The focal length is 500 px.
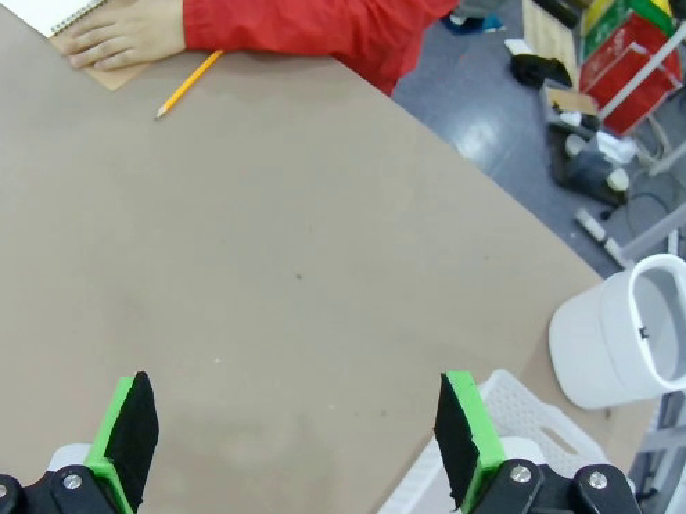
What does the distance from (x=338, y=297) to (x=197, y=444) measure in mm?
192

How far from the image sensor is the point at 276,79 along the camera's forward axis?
56.6 cm

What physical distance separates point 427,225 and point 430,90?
4.747 feet

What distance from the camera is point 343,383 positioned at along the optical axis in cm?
45.7

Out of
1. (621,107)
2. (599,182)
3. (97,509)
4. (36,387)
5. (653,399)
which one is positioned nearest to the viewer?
(97,509)

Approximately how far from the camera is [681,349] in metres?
0.461

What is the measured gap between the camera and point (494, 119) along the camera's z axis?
1.868 m

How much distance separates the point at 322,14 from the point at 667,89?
188.4 centimetres

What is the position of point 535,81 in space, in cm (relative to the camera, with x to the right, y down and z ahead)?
(85.1, -75.8, 199.7)

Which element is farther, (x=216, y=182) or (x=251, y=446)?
(x=216, y=182)

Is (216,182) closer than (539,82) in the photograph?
Yes

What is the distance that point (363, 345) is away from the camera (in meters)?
0.476

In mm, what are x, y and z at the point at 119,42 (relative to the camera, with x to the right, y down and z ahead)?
(-253, -247, 501)

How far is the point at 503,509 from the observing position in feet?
0.274

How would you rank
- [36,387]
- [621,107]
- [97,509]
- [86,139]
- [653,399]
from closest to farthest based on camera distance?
[97,509]
[36,387]
[86,139]
[653,399]
[621,107]

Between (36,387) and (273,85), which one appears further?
(273,85)

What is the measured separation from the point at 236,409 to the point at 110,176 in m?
0.265

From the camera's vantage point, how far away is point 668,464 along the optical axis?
4.839ft

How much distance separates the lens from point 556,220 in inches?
69.58

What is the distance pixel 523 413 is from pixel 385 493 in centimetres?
14.6

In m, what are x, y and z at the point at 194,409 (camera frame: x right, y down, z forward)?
(-0.129, 0.135, 0.416)

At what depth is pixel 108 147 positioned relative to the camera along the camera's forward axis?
0.483m

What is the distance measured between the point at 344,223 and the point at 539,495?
43.7 cm
